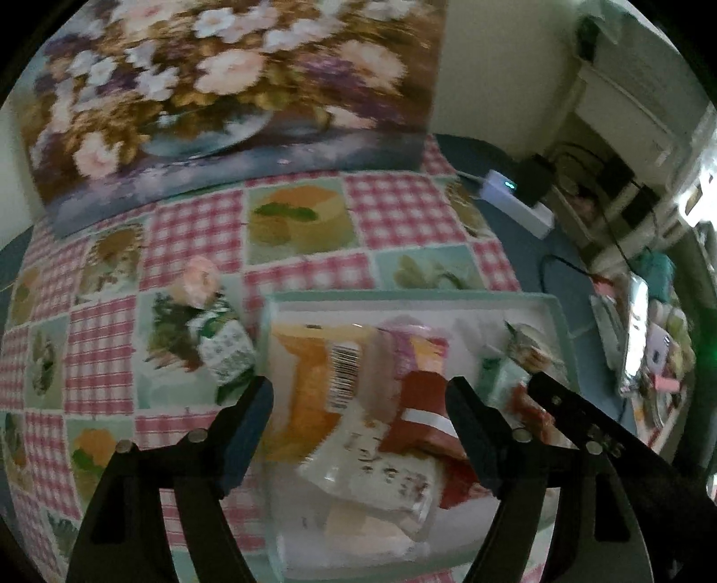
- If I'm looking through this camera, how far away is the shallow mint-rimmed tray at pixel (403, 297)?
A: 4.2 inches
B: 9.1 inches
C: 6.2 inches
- B
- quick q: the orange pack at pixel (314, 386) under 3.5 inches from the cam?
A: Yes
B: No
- B
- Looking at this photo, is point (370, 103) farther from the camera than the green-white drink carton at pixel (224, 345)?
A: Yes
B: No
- A
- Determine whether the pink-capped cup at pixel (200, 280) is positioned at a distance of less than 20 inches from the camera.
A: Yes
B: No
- A
